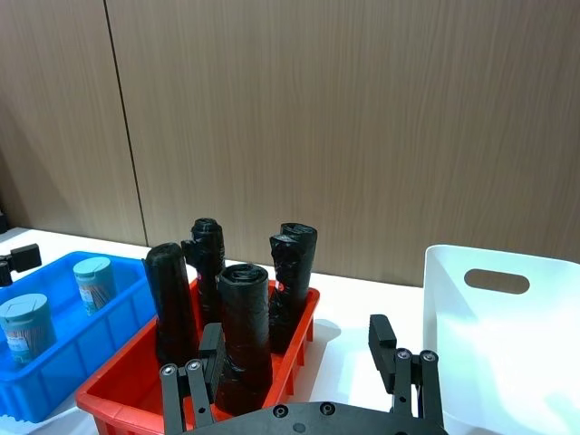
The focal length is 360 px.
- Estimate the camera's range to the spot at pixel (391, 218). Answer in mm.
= 585
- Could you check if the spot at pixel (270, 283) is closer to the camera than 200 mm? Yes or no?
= no
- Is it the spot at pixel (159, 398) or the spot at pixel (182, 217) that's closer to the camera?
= spot at pixel (159, 398)
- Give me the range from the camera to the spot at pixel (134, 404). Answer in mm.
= 386
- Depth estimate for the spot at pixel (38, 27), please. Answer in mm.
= 658
